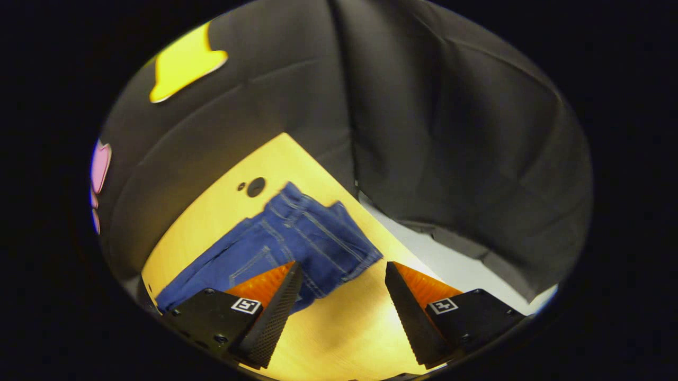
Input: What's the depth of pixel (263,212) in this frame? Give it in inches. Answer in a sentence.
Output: From the viewpoint of this photo, pixel (263,212) is 9.5 inches away.
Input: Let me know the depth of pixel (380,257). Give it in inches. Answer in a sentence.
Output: Relative to the camera, pixel (380,257) sits at a depth of 7.3 inches.
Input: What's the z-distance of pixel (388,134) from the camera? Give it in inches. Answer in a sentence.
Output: The camera is separated from pixel (388,134) by 18.0 inches.
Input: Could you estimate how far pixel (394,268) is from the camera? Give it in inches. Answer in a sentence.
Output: From the viewpoint of this photo, pixel (394,268) is 4.7 inches away.
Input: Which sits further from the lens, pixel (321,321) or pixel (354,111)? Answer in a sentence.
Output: Seen from the camera, of pixel (354,111) and pixel (321,321) the further one is pixel (354,111).
